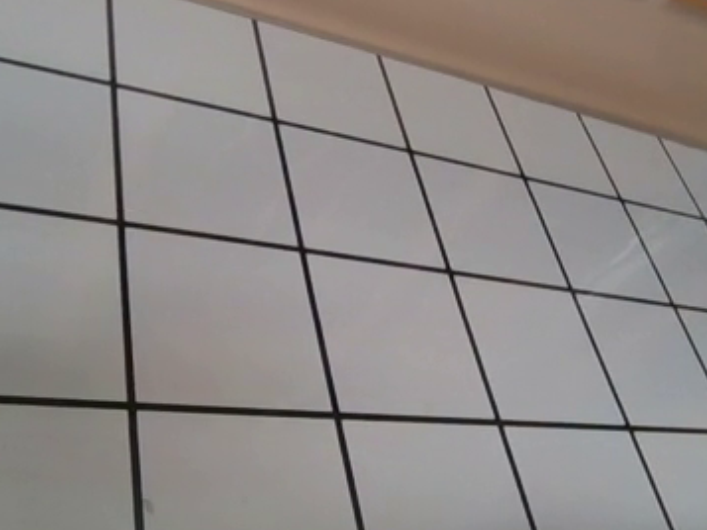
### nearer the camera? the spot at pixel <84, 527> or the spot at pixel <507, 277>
Looks like the spot at pixel <84, 527>.

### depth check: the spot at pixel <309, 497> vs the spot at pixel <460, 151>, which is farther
The spot at pixel <460, 151>, by depth.

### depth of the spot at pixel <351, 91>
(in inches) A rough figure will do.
Maybe 21 inches.

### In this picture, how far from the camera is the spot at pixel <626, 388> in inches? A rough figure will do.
Looks like 19 inches.

